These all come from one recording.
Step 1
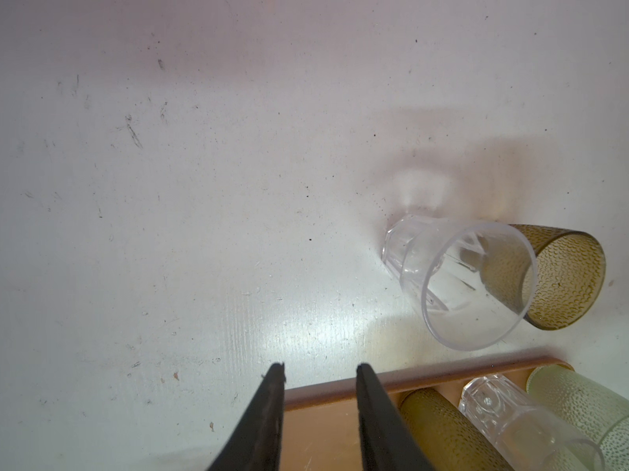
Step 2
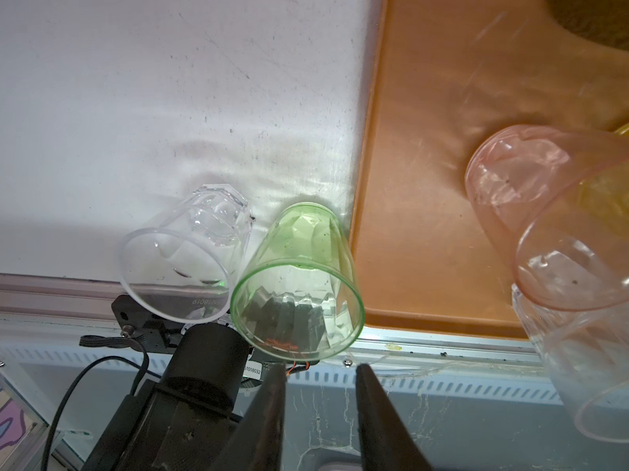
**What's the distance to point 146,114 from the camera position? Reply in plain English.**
Point 146,114 appears at a camera distance of 6.7 inches.

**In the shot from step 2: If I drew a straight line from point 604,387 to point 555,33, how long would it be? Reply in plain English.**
The vector from point 604,387 to point 555,33 has a length of 7.0 inches.

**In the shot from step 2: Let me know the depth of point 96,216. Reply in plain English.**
The camera sees point 96,216 at a depth of 8.3 inches.

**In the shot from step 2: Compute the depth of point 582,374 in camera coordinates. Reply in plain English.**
The range from the camera to point 582,374 is 6.0 inches.

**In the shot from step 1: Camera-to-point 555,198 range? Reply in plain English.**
The camera sees point 555,198 at a depth of 10.4 inches.

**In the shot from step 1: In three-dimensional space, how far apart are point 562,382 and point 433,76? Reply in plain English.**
The direct distance between point 562,382 and point 433,76 works out to 12.9 inches.

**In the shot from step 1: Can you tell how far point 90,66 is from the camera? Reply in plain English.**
The estimated depth of point 90,66 from the camera is 7.3 inches.

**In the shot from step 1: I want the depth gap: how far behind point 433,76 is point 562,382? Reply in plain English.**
Depth-wise, point 562,382 exceeds point 433,76 by 2.4 inches.

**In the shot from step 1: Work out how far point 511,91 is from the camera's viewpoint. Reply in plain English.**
Point 511,91 is at a depth of 9.2 inches.

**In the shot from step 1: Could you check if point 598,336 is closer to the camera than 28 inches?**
Yes.

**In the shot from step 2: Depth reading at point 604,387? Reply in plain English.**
From the lens, point 604,387 is about 5.6 inches away.

